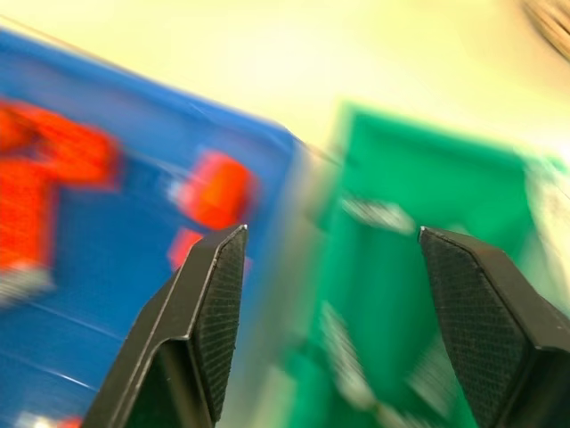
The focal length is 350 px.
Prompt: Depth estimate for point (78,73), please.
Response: About 9.8 inches

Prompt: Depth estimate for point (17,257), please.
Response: About 7.9 inches

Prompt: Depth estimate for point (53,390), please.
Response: About 7.1 inches

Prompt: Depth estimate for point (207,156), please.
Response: About 9.2 inches

